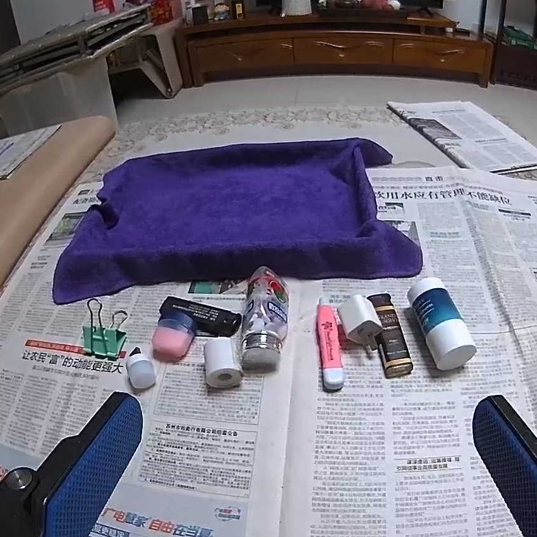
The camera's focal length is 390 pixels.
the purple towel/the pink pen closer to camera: The pink pen.
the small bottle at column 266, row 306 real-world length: 0.09 m.
